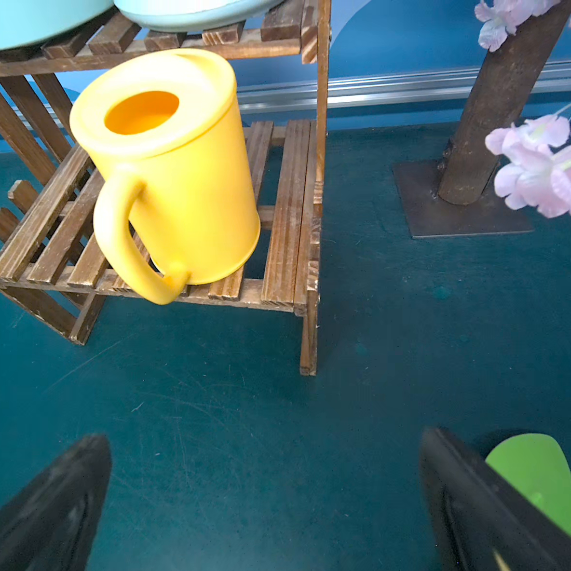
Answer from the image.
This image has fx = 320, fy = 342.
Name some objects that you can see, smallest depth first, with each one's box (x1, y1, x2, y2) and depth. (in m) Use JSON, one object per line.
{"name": "pink artificial flower", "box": [485, 115, 570, 155], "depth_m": 0.176}
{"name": "yellow watering can", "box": [70, 49, 260, 304], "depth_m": 0.188}

